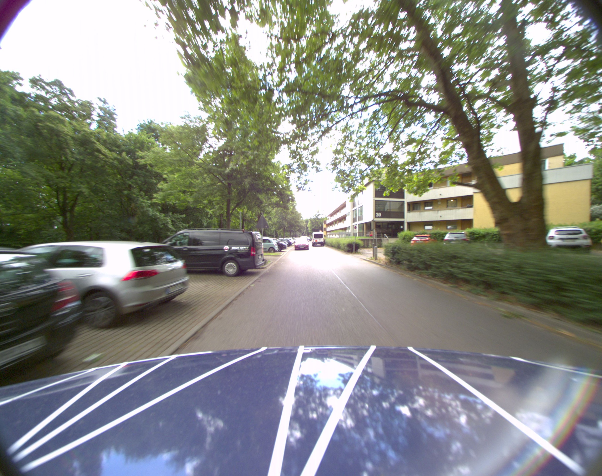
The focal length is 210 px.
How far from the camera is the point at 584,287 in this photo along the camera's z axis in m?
3.00

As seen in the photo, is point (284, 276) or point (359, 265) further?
point (359, 265)

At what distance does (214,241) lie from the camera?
854 centimetres

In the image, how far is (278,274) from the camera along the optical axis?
9922 mm

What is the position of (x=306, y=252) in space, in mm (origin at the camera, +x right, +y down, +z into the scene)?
(514, 1306, 23710)

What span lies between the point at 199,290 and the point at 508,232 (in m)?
9.24

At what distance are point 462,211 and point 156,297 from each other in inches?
1189

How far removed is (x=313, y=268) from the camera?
1140 centimetres

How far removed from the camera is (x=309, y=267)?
39.9 ft

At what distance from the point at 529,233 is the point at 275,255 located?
15754 millimetres

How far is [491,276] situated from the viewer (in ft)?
14.6

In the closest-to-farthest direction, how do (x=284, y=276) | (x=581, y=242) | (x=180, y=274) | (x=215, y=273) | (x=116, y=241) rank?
1. (x=180, y=274)
2. (x=215, y=273)
3. (x=284, y=276)
4. (x=581, y=242)
5. (x=116, y=241)

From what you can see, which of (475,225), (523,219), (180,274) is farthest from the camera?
(475,225)

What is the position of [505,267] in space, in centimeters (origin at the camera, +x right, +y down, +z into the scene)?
(412, 55, 428)

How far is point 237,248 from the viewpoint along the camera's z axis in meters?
8.32

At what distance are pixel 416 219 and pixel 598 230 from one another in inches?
571

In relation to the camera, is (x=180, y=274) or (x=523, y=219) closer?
(x=180, y=274)

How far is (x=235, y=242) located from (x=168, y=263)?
12.8 ft

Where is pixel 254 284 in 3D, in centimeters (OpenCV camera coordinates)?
(-175, 161, 778)

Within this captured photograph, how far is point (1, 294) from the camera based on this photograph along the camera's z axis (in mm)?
2370

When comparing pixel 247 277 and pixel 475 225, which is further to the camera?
pixel 475 225

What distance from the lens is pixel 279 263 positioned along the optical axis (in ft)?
46.4

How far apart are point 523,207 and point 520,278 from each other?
327 centimetres
